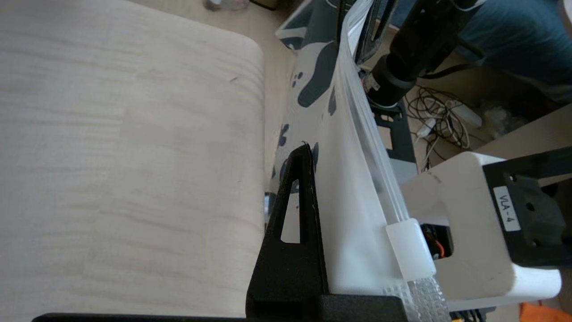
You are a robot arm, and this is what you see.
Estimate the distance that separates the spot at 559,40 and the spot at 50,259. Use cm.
188.9 centimetres

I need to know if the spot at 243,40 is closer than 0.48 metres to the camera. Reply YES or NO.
YES

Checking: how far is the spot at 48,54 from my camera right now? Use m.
0.240 metres

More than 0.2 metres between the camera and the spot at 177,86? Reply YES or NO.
YES

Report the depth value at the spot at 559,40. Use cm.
129.6 centimetres

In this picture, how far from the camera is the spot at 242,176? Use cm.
25.9 centimetres

